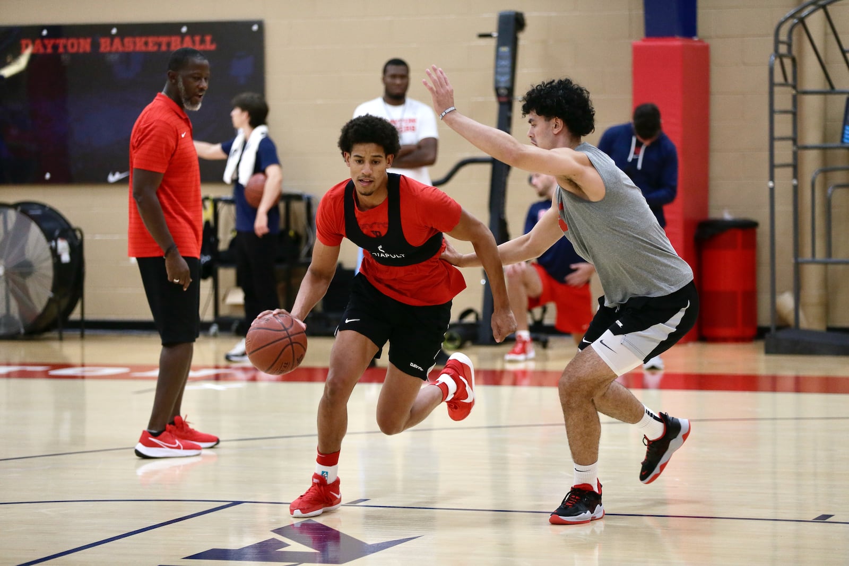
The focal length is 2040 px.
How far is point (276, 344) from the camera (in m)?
6.699
